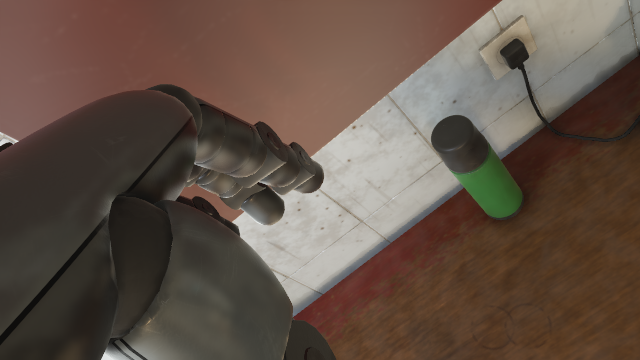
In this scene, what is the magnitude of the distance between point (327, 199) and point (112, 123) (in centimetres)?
84.9

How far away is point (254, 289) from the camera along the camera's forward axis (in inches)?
3.64

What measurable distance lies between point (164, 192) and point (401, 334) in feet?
3.018

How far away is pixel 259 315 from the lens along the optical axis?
0.092 m

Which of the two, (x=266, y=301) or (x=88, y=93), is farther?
(x=88, y=93)

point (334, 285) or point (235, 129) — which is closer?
point (235, 129)

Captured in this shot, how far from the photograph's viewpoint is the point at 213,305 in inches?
3.38

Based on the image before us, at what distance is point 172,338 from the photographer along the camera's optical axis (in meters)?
0.083

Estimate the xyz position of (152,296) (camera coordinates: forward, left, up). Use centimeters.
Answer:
(8.3, 2.8, -1.9)

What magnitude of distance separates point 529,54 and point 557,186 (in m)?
0.243

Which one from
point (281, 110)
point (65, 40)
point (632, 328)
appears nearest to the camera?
point (65, 40)

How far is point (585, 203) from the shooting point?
2.845 feet

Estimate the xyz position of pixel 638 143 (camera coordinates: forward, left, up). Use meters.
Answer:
(0.861, -0.545, 0.063)

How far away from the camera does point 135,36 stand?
28.3 cm

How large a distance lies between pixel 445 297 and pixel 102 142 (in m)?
0.917

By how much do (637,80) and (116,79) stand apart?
36.83 inches

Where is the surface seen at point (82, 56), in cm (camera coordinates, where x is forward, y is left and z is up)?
(28.0, 13.2, 6.9)

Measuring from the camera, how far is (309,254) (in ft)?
3.421

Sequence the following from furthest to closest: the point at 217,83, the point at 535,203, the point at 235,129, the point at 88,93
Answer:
the point at 535,203, the point at 217,83, the point at 88,93, the point at 235,129

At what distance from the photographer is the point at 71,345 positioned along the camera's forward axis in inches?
2.55

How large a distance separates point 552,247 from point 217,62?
2.456ft

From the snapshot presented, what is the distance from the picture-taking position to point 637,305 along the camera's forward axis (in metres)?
0.758

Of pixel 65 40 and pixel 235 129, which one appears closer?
pixel 235 129
